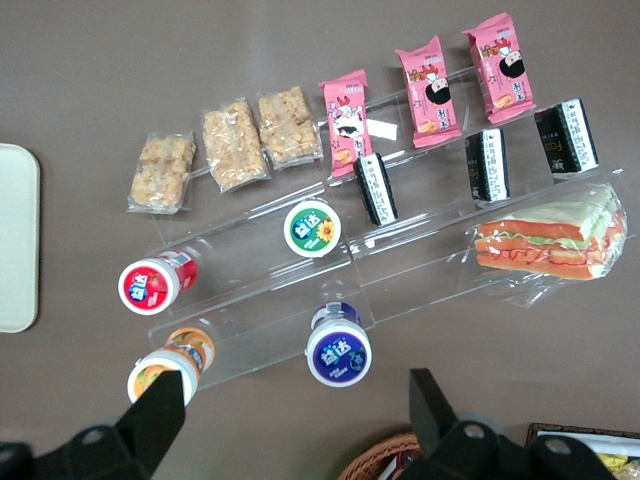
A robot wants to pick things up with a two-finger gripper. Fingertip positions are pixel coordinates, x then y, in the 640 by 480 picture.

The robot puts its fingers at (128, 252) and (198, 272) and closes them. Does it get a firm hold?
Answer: Yes

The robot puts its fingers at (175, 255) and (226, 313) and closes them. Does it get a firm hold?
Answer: No

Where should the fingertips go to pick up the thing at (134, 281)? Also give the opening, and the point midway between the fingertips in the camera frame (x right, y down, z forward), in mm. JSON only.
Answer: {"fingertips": [[142, 249], [175, 313]], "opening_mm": 76, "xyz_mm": [-176, 44, 409]}

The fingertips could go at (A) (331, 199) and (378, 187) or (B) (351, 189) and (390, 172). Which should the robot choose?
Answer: B

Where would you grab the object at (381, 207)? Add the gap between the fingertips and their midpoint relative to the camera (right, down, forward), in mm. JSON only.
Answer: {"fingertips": [[351, 198], [395, 183]], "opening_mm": 51, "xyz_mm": [54, -55, 427]}

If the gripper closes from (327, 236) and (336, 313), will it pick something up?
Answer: No

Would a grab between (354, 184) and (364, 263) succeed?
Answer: No

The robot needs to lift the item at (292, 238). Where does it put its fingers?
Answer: [[280, 212], [346, 242]]

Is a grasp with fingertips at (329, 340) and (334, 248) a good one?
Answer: No

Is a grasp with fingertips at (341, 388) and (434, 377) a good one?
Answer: No

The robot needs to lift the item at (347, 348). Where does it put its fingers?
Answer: [[294, 346], [379, 340]]

